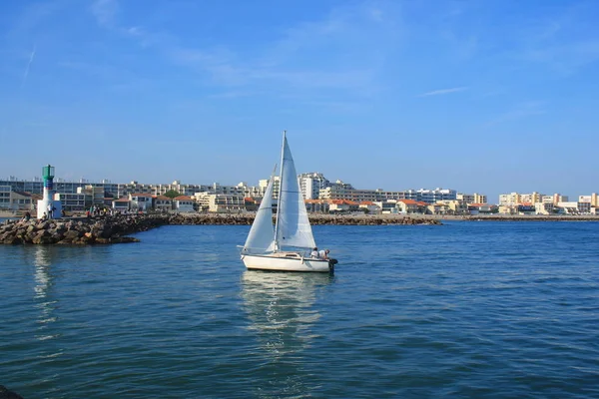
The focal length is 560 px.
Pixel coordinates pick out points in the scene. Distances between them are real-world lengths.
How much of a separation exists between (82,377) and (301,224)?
1684 cm

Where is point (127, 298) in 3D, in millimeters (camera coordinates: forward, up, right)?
(18625, -3302, -5725)

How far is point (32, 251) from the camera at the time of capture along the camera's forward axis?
114 ft

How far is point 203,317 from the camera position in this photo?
15789 mm

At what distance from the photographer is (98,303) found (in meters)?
17.6

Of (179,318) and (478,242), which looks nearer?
(179,318)

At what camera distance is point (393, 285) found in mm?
22688

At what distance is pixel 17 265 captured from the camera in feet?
90.0

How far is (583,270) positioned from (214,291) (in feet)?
65.6

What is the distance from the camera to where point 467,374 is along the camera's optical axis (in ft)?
36.1

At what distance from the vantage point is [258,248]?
86.5ft

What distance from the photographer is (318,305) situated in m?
18.2

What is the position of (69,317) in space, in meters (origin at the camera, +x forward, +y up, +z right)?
(15.60, -3.29, -6.41)

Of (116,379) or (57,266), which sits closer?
(116,379)

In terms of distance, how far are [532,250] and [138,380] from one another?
39.3m

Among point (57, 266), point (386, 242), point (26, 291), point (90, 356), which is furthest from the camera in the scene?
point (386, 242)

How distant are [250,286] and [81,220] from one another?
3410cm

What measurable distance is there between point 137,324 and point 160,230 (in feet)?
184

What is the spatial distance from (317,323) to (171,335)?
13.3 feet

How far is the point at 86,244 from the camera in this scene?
40.3m

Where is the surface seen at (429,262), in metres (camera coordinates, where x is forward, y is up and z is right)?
(32.75, -3.71, 7.62)

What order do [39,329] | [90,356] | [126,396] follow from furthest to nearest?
1. [39,329]
2. [90,356]
3. [126,396]
